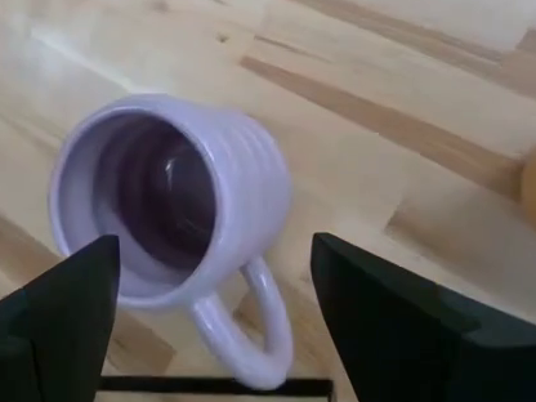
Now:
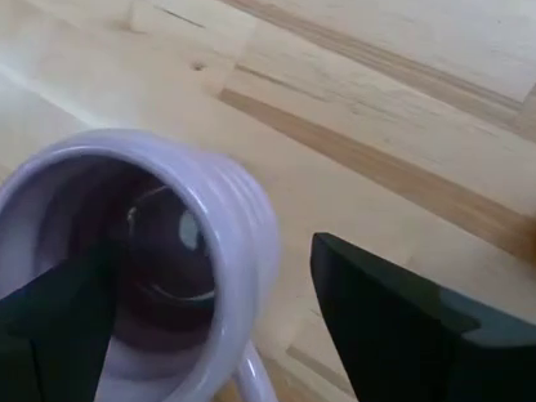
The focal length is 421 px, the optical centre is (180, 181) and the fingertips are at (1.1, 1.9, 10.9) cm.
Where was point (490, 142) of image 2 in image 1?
[476, 92]
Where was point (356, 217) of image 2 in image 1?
[358, 163]
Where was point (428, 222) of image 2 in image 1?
[421, 165]
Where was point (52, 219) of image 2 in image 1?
[104, 169]
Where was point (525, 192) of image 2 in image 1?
[507, 137]
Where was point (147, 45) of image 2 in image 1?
[179, 22]
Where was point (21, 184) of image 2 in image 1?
[77, 141]
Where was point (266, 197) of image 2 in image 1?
[277, 148]
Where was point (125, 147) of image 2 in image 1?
[154, 107]
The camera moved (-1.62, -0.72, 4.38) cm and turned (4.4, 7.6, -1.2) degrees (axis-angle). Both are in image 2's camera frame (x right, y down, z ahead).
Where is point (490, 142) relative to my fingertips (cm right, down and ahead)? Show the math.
In image 1: (476, 92)
Lens distortion: small
With the camera's turn undone = (476, 92) rotated by (-4.4, -7.6, 1.2) degrees = (398, 136)
Disparity in x = 398 - 490 = -92 px
Pixels from centre = 398 - 180 = 218 px
Depth = (focal length * move right - pixels from centre * move ahead) / disparity = (421 * (-1.62) - 218 * 4.38) / (-92) = (-682.02 - 954.84) / (-92) = -1636.86 / (-92) = 17.8 cm
Right of the camera = (x - centre x) * depth / focal length = (490 - 180) * 17.8 / 421 = 13.1 cm
Down from the camera = (y - centre y) * depth / focal length = (142 - 181) * 17.8 / 421 = -1.6 cm
From the fingertips = (right, down, depth) - fingertips = (13.1, -1.6, 17.8) - (1.1, 1.9, 10.9) = (12.0, -3.5, 6.9) cm
Between the fingers? no
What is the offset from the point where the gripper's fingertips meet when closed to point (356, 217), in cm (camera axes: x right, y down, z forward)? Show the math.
In image 1: (358, 163)
Lens distortion: small
With the camera's turn undone = (358, 163) rotated by (-4.4, -7.6, 1.2) degrees = (295, 198)
Disparity in x = 295 - 356 = -61 px
Pixels from centre = 295 - 180 = 115 px
Depth = (focal length * move right - pixels from centre * move ahead) / disparity = (421 * (-1.62) - 115 * 4.38) / (-61) = (-682.02 - 503.7) / (-61) = -1185.72 / (-61) = 19.4 cm
Right of the camera = (x - centre x) * depth / focal length = (356 - 180) * 19.4 / 421 = 8.1 cm
Down from the camera = (y - centre y) * depth / focal length = (217 - 181) * 19.4 / 421 = 1.7 cm
From the fingertips = (right, down, depth) - fingertips = (8.1, 1.7, 19.4) - (1.1, 1.9, 10.9) = (7.0, -0.2, 8.5) cm
Between the fingers? no
